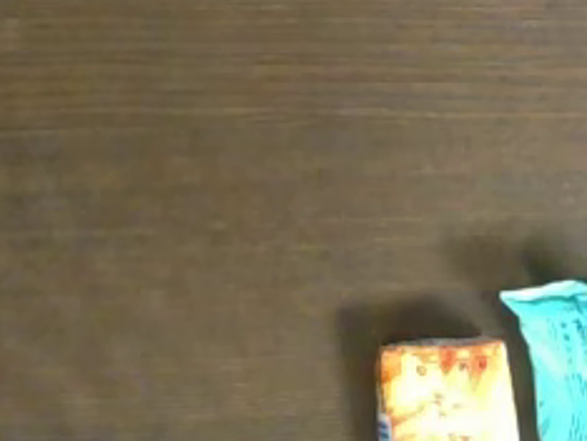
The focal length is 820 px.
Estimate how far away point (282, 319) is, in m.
0.360
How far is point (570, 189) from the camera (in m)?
0.372
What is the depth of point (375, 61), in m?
0.371
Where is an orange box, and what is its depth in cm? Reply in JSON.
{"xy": [447, 419], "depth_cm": 33.5}
